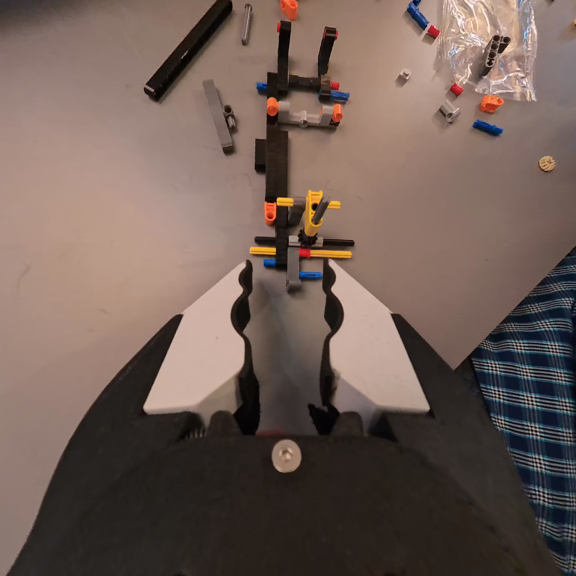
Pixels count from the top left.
### What's the camera depth reading for the spot at (359, 515) (cm)?
4.2

### Checking: how far is the spot at (359, 515) from the spot at (211, 29) (cm)?
28.5

### does the camera sit more than 9.4 centimeters from the spot at (211, 29)
Yes or no?
Yes

### depth of the spot at (161, 48)
Report lengths in cm.
18.2

### From the viewpoint of this shot, is the spot at (97, 314) under 30 centimeters away? Yes or no?
Yes

